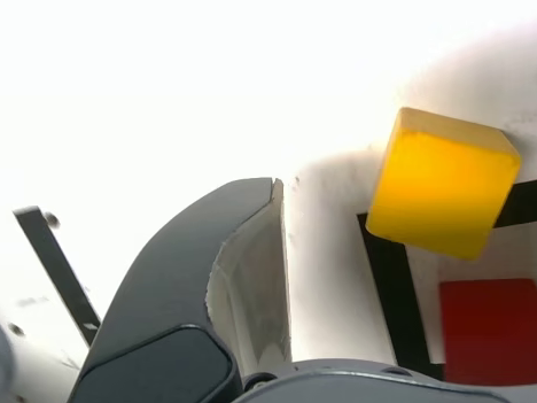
Prompt: In image pixel coordinates, with x growing rightward, does the straight black strip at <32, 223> have a larger x value than the solid yellow cube at <450, 169>?
Response: No

Prompt: In a depth map from this camera where larger values mean farther, would the straight black strip have a larger value than the solid yellow cube at <450, 169>?
Response: Yes

Prompt: If the camera faces along -z, as in OpenGL, which would have the larger z coordinate, the straight black strip or the solid yellow cube at <450, 169>?
Response: The solid yellow cube

Prompt: Suppose I flip the picture like a mirror. Where does the solid yellow cube at <450, 169> land relative to the straight black strip: left or right?
Response: Left

